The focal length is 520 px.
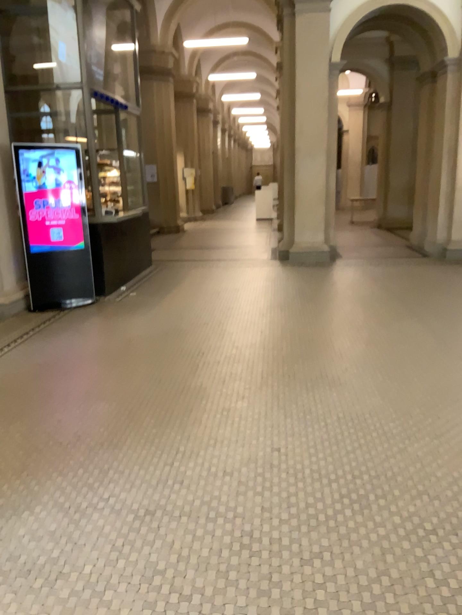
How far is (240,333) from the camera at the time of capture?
15.6 feet

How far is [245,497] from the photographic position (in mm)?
2350

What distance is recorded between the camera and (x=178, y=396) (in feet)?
11.4

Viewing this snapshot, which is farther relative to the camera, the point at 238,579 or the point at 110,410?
the point at 110,410

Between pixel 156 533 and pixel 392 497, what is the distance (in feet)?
3.45

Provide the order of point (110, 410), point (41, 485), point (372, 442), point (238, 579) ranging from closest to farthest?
point (238, 579) < point (41, 485) < point (372, 442) < point (110, 410)

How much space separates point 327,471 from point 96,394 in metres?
1.72

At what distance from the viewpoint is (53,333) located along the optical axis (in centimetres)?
498

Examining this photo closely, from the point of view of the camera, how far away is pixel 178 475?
254 centimetres

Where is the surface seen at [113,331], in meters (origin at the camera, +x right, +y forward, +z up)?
(-1.14, 4.95, -0.25)

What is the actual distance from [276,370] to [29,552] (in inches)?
87.3

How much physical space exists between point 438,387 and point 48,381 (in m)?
2.74

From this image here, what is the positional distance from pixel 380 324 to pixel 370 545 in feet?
10.1

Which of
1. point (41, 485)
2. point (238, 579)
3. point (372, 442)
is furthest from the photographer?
point (372, 442)

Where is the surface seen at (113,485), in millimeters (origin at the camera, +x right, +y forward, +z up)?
(-568, 2475, -860)

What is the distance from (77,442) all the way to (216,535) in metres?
1.13

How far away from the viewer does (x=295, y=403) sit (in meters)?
3.31

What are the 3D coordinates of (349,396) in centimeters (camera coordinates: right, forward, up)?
(77, 339, -60)

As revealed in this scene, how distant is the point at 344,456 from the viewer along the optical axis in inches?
105

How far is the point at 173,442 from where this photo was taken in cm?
286

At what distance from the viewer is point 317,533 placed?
2098 mm

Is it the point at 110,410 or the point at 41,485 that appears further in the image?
the point at 110,410
